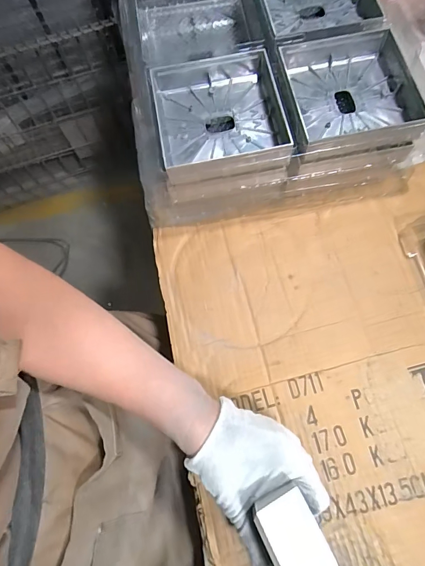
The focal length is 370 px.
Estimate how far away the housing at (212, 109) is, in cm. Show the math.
Opposite edges: (159, 132), (283, 108)
Real size: about 14.1 cm
Size in the image = sqrt((283 - 159)^2 + (132 - 108)^2) = 126 px
Depth = focal length * real size / size in the image = 370 * 14.1 / 126 = 41.4 cm
